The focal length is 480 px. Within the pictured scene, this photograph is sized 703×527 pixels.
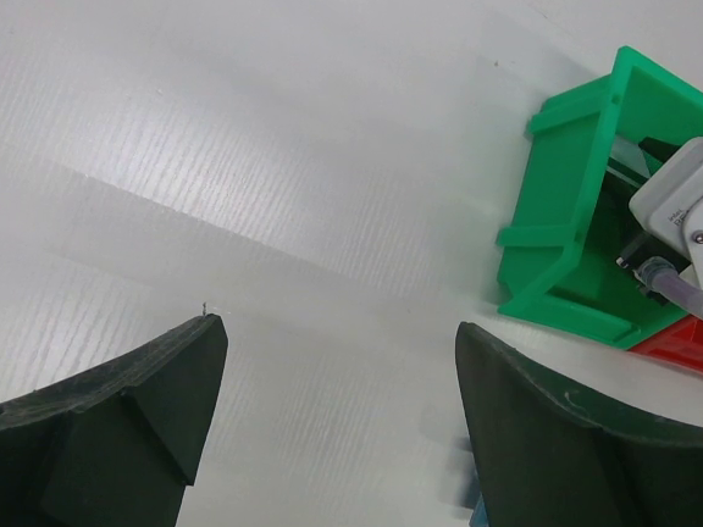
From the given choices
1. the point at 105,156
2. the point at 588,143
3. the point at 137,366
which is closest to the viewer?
the point at 137,366

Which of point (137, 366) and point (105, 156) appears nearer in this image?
point (137, 366)

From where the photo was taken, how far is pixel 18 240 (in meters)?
0.262

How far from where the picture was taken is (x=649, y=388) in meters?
0.415

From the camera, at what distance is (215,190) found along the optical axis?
0.965 feet

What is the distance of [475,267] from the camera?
354 mm

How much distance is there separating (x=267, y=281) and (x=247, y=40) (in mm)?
150

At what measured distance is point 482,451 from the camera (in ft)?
0.374

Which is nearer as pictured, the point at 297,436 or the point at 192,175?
the point at 192,175

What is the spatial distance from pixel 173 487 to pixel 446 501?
0.296 m

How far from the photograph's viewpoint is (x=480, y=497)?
1.167ft

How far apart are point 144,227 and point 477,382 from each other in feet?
0.753

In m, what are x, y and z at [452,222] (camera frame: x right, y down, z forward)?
(0.073, -0.030, 0.347)

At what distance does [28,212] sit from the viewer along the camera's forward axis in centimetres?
26.3

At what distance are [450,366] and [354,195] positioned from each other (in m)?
0.143

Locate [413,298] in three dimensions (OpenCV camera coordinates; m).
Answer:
(0.044, 0.025, 0.338)

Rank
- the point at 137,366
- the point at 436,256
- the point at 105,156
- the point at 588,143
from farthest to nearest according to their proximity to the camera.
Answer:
1. the point at 436,256
2. the point at 588,143
3. the point at 105,156
4. the point at 137,366

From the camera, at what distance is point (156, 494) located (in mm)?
99

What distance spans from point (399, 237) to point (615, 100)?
0.158 meters

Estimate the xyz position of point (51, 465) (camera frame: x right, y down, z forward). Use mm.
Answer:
(-42, 28, 65)

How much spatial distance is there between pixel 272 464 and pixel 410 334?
0.127 m

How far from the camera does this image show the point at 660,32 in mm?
408

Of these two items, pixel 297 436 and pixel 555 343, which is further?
pixel 555 343
